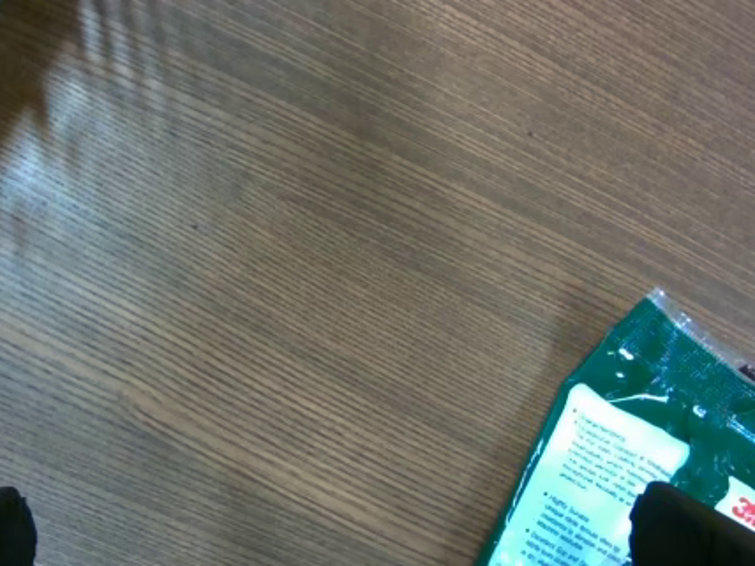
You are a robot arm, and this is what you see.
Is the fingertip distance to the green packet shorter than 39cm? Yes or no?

Yes.

